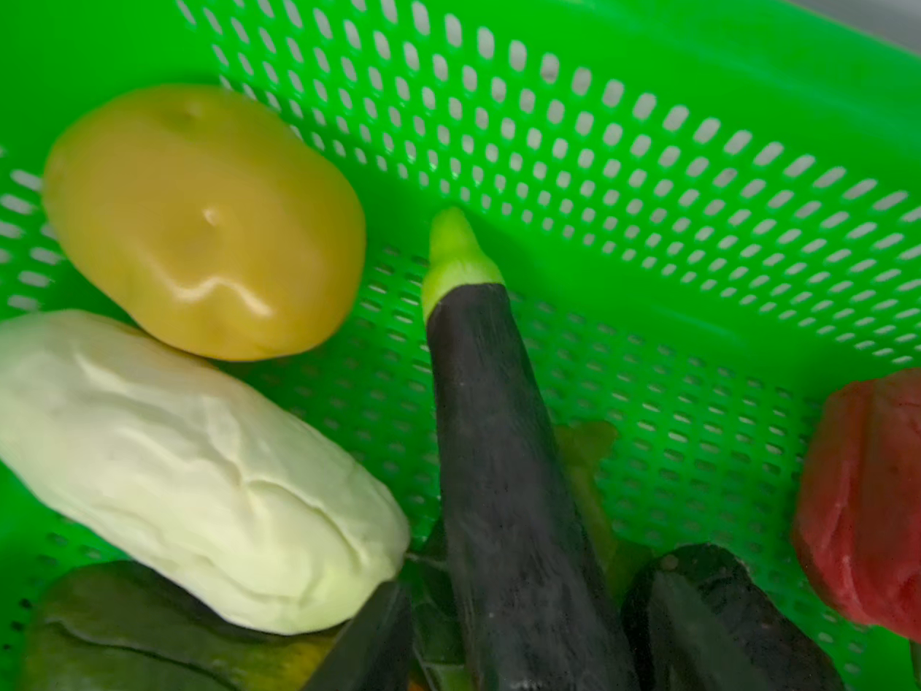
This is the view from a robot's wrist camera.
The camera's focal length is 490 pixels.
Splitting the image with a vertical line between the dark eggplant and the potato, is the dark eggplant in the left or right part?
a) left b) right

b

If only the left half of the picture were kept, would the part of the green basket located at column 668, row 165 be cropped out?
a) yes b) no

a

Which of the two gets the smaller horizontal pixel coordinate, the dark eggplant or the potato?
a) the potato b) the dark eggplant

a

